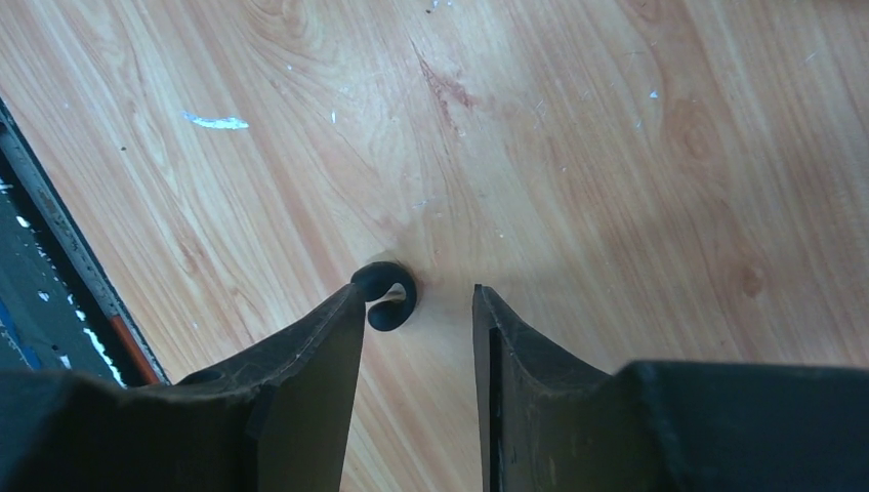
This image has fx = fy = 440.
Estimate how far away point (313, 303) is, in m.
0.188
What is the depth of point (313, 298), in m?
0.188
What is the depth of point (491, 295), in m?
0.129
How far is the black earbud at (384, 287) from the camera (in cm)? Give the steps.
Real span ≈ 2.5 cm
Endpoints: (374, 263), (401, 324)
Span in pixels = sqrt((401 - 374)^2 + (324 - 263)^2) = 67 px
Depth = focal length * real span / span in pixels = 440 * 2.5 / 67 = 16.4 cm
